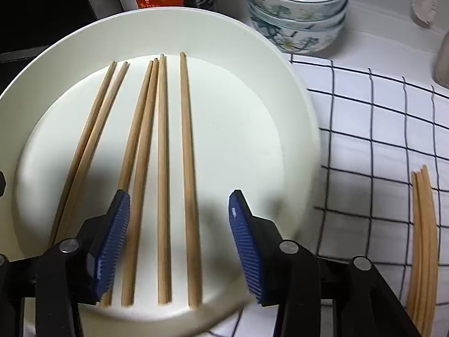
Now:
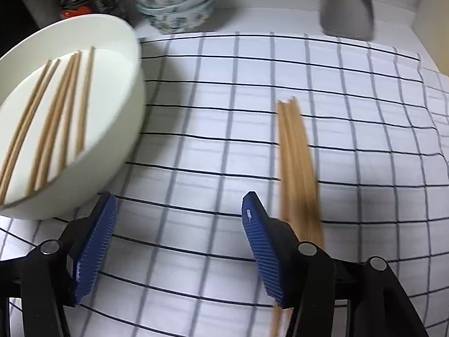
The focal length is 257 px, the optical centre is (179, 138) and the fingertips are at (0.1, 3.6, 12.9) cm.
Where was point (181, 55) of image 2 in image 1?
[312, 89]
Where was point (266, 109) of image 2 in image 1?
[402, 179]
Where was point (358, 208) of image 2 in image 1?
out of view
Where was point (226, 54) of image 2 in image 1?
[361, 98]
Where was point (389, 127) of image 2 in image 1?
out of view
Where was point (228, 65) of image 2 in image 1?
[362, 113]
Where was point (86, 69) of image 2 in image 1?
[179, 84]
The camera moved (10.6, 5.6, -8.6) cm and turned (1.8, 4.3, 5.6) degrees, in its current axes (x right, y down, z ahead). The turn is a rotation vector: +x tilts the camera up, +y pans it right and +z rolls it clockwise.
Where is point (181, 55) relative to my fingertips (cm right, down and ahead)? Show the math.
Match in image 1: (312, 89)
Lens distortion: too large to triangulate
Depth ≈ 32.8 cm
Right of the camera ≈ 0.3 cm
Down from the camera ≈ -11.1 cm
Offset = (right, down, depth) − fingertips = (0.3, -11.1, 32.8) − (0.1, 3.6, 12.9) = (0.2, -14.7, 19.9) cm
Between the fingers? no
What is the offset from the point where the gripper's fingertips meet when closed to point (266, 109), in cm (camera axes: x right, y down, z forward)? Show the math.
Match in image 1: (402, 179)
Lens distortion: too large to triangulate
Depth ≈ 27.1 cm
Right of the camera ≈ 9.7 cm
Down from the camera ≈ -3.2 cm
Offset = (right, down, depth) − fingertips = (9.7, -3.2, 27.1) − (0.1, 3.6, 12.9) = (9.6, -6.8, 14.2) cm
Between the fingers? no
